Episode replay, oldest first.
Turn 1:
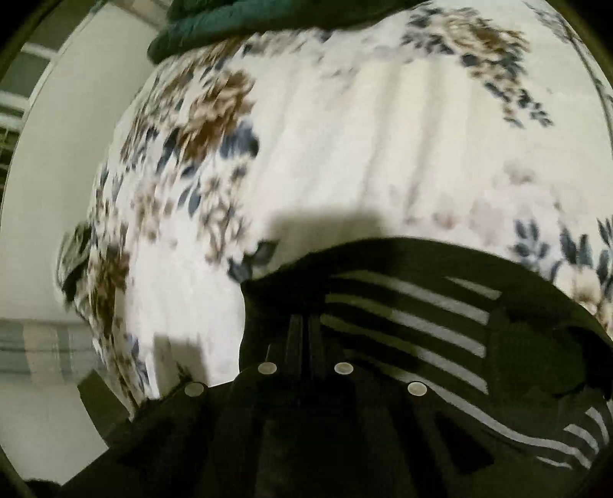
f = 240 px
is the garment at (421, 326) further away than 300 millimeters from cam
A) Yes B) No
B

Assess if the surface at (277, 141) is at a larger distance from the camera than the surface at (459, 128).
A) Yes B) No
A

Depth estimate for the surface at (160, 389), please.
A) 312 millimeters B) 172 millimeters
B

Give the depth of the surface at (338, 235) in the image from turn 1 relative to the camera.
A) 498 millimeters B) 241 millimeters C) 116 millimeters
C

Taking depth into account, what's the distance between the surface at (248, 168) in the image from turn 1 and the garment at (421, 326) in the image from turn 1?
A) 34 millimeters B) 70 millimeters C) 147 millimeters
C

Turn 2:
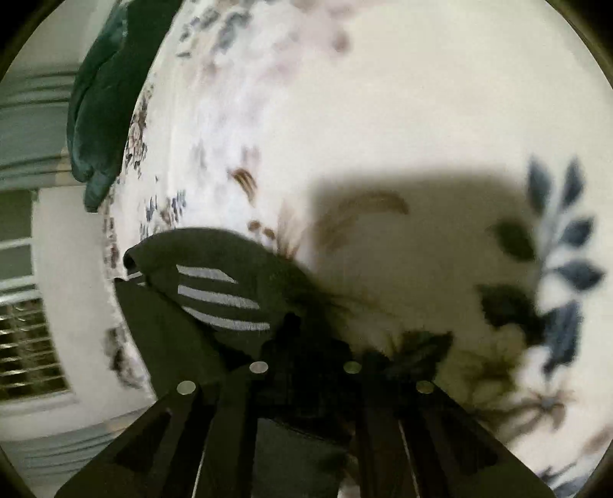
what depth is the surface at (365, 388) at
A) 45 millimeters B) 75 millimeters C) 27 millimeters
B

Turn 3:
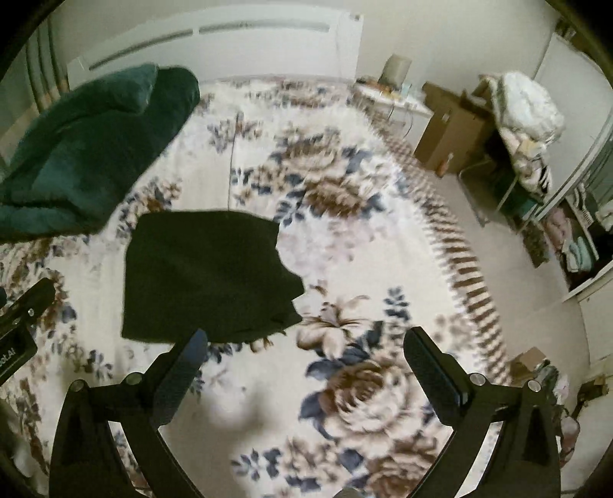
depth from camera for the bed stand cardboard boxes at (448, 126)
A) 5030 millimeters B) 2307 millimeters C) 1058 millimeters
C

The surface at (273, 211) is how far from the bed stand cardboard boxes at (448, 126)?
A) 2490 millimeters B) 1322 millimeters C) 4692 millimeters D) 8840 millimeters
B

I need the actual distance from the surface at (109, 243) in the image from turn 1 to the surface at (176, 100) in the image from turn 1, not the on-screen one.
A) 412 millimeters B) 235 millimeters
B

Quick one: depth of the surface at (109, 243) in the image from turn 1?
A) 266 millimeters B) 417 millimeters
A

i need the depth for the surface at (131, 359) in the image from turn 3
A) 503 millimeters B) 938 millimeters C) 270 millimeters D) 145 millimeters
C

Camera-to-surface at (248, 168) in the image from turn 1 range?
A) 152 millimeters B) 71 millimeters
A

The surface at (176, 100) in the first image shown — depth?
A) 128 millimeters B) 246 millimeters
B

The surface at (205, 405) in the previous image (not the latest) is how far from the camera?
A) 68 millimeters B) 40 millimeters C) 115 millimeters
A

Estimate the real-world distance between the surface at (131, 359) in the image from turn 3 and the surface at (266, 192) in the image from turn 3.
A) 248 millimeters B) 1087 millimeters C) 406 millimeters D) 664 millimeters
C

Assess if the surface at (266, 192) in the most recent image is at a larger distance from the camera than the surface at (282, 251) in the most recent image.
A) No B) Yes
B

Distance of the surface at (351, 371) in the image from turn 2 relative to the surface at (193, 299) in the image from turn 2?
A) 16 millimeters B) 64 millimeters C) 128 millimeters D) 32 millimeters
C

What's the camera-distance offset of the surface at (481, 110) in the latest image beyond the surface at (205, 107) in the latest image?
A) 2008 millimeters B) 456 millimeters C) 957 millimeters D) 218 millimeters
B

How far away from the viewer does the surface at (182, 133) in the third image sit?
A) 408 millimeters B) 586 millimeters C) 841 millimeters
B

